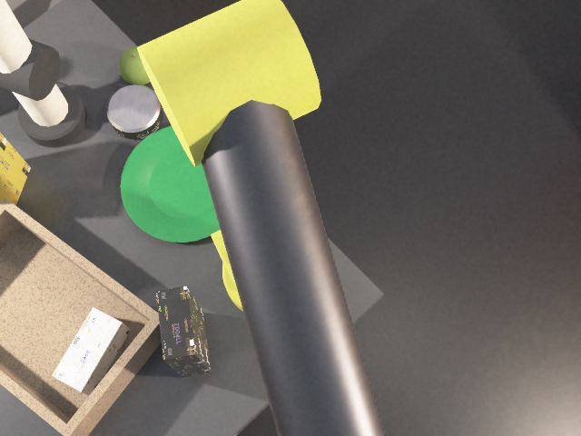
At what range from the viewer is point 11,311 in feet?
3.798

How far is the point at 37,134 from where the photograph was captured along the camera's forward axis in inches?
47.83

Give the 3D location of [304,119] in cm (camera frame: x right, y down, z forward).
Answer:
(4.1, -28.5, 226.6)

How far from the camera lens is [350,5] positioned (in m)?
2.388

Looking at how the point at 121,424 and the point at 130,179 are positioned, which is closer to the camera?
the point at 121,424

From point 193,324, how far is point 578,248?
1.443 meters

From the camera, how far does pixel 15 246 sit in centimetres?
119.0

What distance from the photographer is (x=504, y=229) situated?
2.146 meters

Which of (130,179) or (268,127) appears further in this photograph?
(130,179)

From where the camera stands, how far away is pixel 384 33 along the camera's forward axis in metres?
2.354

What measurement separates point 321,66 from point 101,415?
1.467m

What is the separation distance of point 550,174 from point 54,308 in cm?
151.8

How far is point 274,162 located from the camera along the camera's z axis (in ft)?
1.974

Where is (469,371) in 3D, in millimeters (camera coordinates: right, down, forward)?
(463, 398, 2023)

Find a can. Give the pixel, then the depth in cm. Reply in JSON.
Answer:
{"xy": [134, 112], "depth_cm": 122.4}

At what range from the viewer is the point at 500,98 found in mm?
2276

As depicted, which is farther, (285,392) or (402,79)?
(402,79)

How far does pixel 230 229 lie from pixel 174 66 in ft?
0.429
